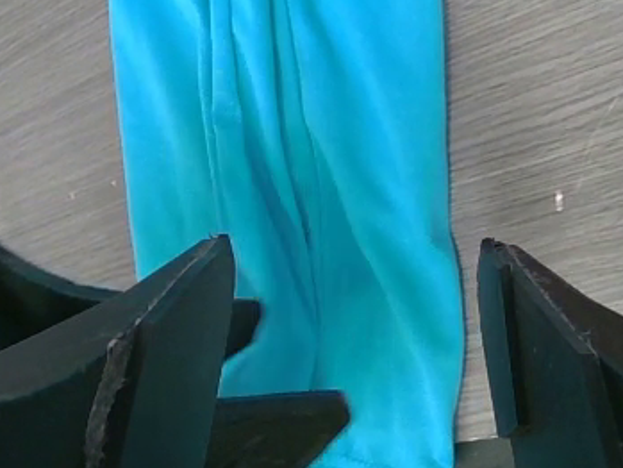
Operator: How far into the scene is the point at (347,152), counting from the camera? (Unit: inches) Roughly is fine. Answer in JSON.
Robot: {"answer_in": 13}
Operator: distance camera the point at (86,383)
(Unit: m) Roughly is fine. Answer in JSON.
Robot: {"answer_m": 0.08}
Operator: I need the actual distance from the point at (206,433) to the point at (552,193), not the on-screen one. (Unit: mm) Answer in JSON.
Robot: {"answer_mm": 207}
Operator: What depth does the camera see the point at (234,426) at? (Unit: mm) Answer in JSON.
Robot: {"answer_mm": 229}
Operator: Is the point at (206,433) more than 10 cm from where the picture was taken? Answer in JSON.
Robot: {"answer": true}
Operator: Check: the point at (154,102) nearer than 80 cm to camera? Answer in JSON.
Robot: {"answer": true}
